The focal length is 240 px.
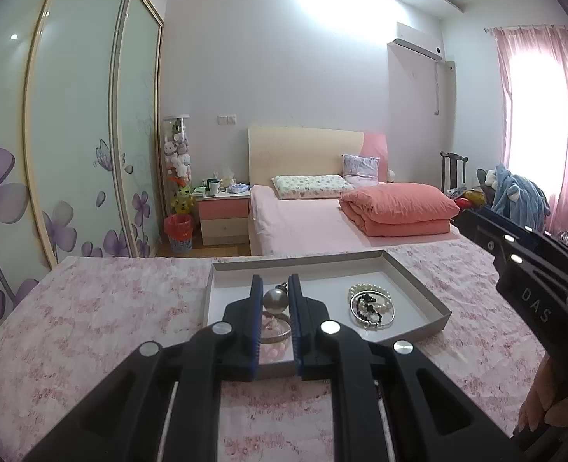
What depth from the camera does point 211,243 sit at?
2.05 metres

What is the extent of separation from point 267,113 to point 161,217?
1418mm

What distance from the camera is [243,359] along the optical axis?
67 mm

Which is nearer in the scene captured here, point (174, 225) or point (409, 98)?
point (174, 225)

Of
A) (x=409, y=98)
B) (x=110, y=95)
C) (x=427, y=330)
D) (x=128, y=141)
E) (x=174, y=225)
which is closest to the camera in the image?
(x=427, y=330)

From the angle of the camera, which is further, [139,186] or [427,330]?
[139,186]

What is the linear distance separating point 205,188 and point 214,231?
15.52 inches

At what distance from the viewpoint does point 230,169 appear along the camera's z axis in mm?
2182

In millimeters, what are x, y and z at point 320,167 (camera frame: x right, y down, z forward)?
(358, -609, 2251)

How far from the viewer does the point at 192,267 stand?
0.43m

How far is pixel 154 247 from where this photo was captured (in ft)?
6.08

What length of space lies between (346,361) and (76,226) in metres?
1.25

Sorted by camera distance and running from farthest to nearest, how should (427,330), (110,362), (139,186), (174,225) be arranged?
(174,225), (139,186), (427,330), (110,362)

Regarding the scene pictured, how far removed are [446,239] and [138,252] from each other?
2102mm

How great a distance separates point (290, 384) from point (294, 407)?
2.9 centimetres

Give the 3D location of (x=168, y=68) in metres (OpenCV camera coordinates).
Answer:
(-1.079, -1.532, 1.682)

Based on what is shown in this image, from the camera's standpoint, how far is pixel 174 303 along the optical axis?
326 millimetres

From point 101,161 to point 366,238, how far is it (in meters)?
1.59

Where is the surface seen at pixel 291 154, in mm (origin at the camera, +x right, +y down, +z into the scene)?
(72, -716, 2161)

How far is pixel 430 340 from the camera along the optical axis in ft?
0.84

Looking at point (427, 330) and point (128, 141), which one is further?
point (128, 141)

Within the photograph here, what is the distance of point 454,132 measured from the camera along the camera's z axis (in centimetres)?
236.5

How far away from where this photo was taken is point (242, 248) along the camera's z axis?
203.9 cm
